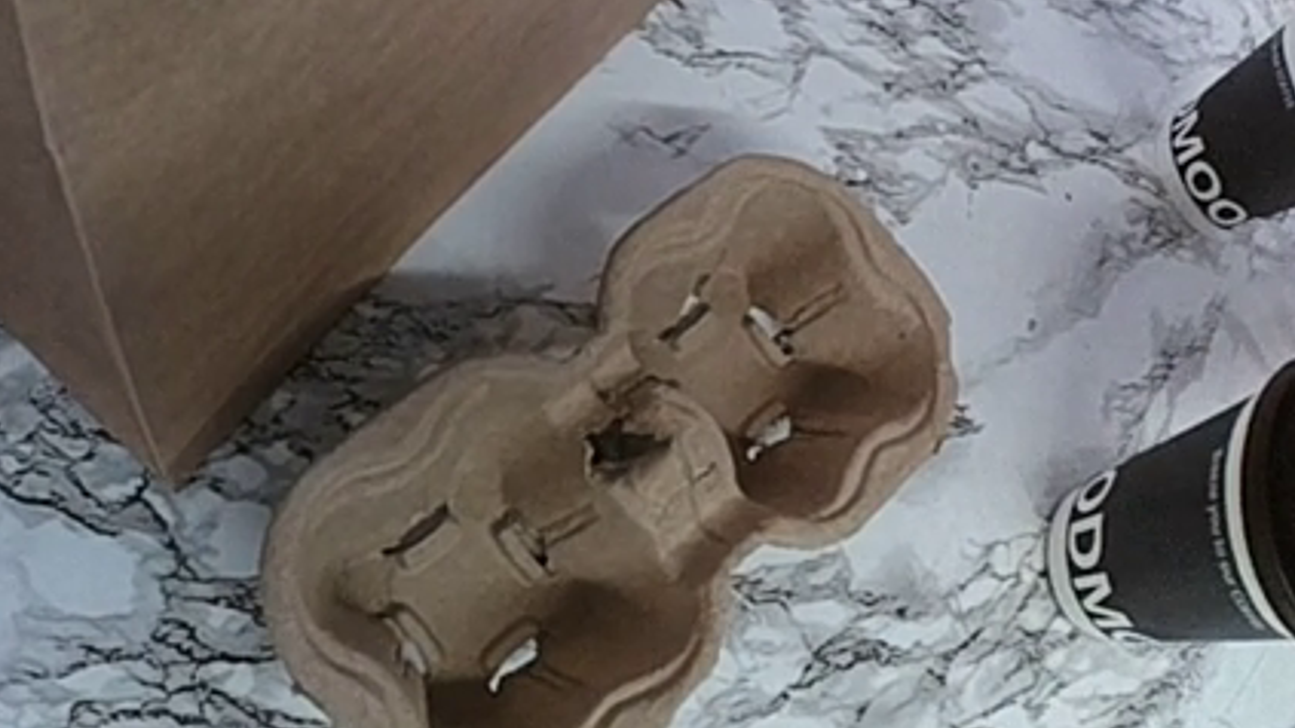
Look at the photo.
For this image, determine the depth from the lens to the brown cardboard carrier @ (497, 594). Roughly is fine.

11 in or so.

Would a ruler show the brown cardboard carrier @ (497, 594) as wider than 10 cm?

No.

